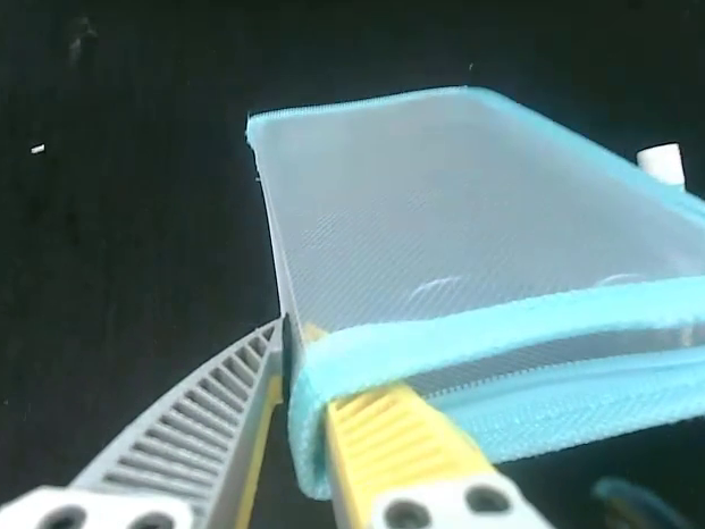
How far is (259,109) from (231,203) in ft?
0.178

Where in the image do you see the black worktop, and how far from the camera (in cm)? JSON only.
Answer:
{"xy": [126, 165], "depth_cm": 27.9}

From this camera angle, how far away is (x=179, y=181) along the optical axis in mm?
280

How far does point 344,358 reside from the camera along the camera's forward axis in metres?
0.112

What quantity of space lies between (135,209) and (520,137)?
0.206 m

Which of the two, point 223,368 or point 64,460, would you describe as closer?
point 223,368

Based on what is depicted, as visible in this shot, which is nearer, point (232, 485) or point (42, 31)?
point (232, 485)

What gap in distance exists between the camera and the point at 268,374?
0.391 ft

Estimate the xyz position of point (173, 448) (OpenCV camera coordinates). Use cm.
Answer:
(-3.1, 3.2, 8.9)

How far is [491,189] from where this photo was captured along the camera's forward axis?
0.793 feet

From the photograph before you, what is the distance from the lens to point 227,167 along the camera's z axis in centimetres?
28.2

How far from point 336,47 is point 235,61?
0.056m

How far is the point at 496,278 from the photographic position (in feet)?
0.678

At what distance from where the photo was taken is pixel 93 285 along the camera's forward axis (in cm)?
27.8

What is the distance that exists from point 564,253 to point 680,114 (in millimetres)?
153

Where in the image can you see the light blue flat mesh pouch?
(467, 210)

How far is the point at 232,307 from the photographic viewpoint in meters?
0.281

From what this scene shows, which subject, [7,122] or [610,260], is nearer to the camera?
[610,260]

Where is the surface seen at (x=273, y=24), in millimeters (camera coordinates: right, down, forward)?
(-44, -133, 285)
